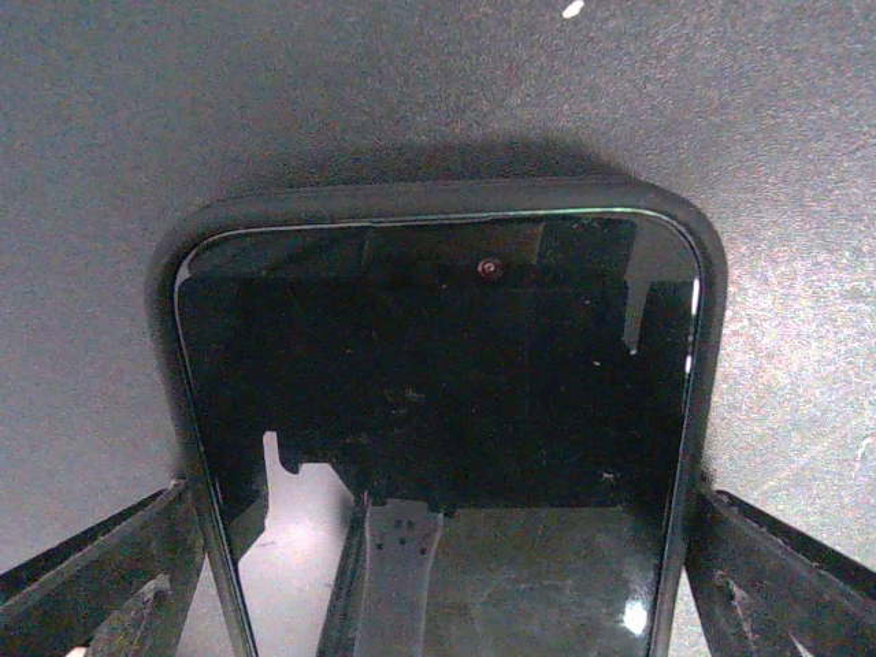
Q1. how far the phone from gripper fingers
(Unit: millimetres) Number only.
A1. 32

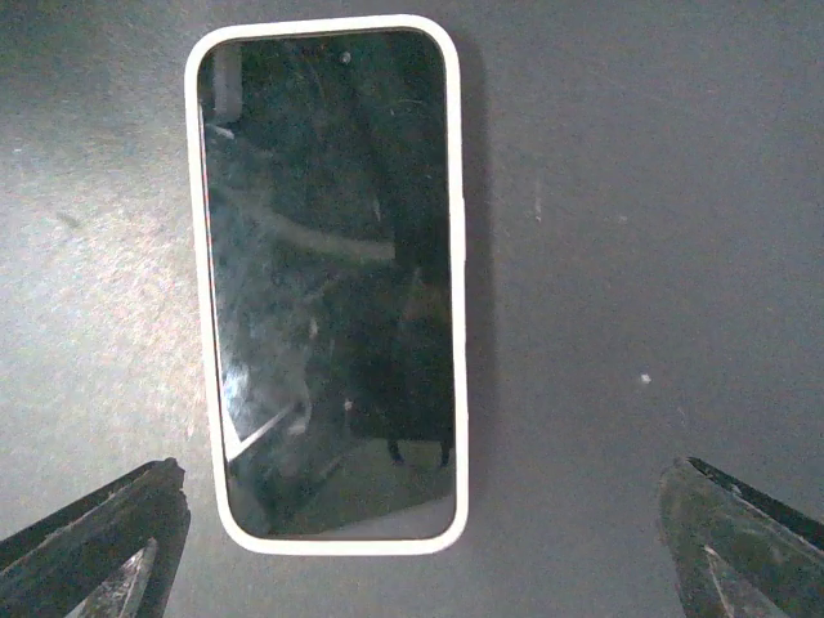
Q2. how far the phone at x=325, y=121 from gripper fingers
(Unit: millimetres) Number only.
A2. 102

